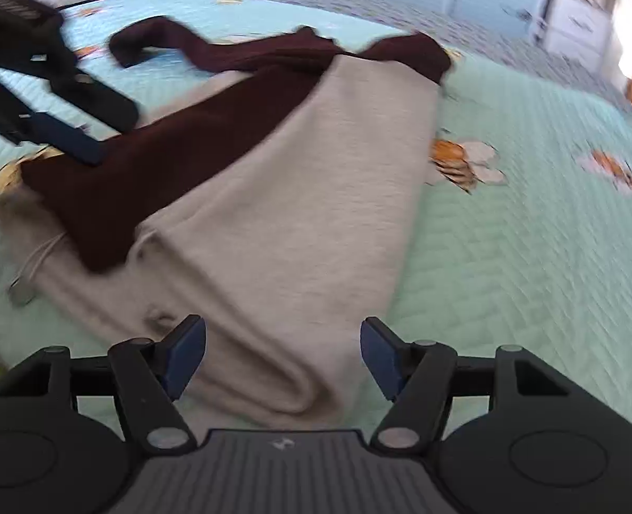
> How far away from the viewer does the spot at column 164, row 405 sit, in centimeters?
6.5
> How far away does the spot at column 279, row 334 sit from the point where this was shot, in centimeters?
16.3
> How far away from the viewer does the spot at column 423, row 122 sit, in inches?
13.1
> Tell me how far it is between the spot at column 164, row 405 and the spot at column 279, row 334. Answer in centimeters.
9.9
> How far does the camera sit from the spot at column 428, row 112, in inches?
14.0
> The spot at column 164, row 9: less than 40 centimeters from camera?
no
